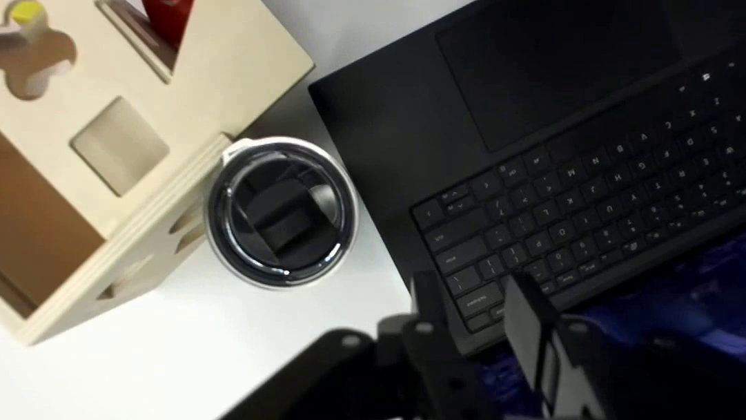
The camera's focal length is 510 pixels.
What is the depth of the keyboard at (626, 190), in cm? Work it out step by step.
Actual size ≈ 10.3 cm
Opposite edges: (591, 119), (654, 245)
Size in pixels = √((654 - 591)² + (245 - 119)²) = 141 px
Depth = focal length × actual size / size in pixels = 510 × 10.3 / 141 = 37.3 cm
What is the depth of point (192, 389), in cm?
38.3
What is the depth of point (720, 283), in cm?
35.1
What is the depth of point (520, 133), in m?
0.36
